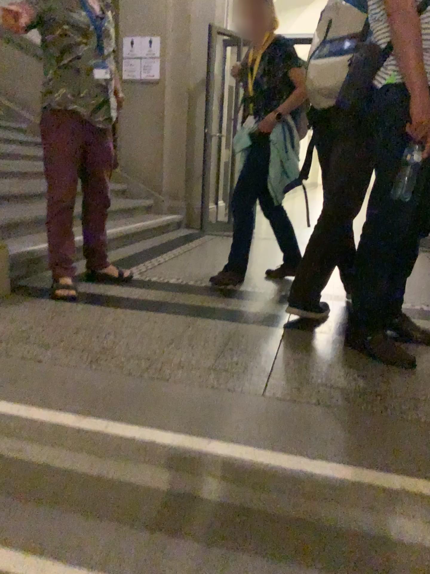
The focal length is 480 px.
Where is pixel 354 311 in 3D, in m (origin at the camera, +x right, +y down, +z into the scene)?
(0.55, 0.12, 1.88)

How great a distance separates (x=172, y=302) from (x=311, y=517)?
1.38 meters

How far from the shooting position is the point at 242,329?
6.64 ft

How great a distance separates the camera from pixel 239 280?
2863 millimetres

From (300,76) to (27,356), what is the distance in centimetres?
202

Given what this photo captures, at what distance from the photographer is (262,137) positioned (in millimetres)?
2783

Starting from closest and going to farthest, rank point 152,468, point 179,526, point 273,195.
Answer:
point 179,526 → point 152,468 → point 273,195

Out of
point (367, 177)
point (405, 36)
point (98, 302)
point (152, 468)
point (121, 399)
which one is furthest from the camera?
point (98, 302)

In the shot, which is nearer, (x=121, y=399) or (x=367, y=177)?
(x=121, y=399)

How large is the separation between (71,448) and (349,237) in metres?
1.40

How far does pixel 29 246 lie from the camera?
306 cm

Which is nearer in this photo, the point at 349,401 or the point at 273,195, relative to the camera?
the point at 349,401

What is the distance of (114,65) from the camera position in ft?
7.94

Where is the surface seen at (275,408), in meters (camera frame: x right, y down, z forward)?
(0.18, 0.36, 1.37)

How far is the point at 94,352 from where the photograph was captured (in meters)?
1.70

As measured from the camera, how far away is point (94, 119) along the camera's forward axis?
2451mm

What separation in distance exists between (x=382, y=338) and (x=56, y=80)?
6.29 ft

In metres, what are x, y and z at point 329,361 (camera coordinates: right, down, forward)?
(0.42, 0.29, 1.73)

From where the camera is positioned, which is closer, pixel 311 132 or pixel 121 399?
pixel 121 399

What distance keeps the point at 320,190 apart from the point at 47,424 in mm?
2035

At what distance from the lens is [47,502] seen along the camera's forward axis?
1.17 m

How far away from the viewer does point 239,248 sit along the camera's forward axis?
2908 millimetres

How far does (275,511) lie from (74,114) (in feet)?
6.65
